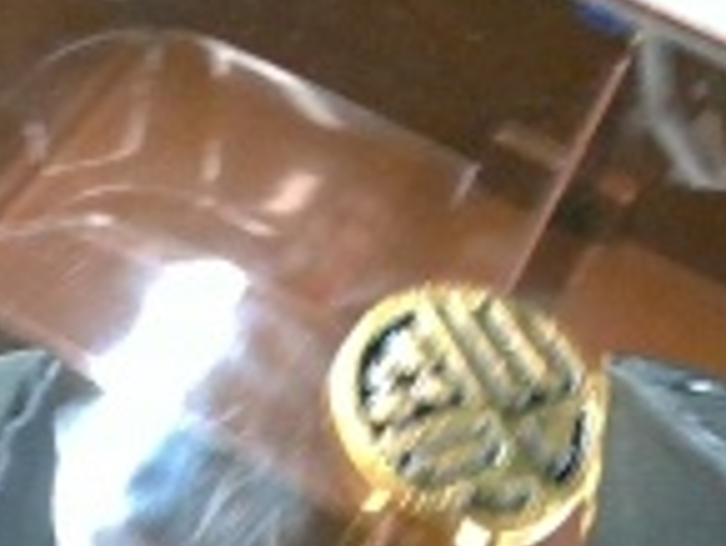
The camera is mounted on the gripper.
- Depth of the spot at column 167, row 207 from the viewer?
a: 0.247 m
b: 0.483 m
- a
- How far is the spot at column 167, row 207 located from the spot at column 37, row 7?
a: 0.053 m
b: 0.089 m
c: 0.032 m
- a
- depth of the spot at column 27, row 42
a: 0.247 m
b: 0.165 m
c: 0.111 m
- a
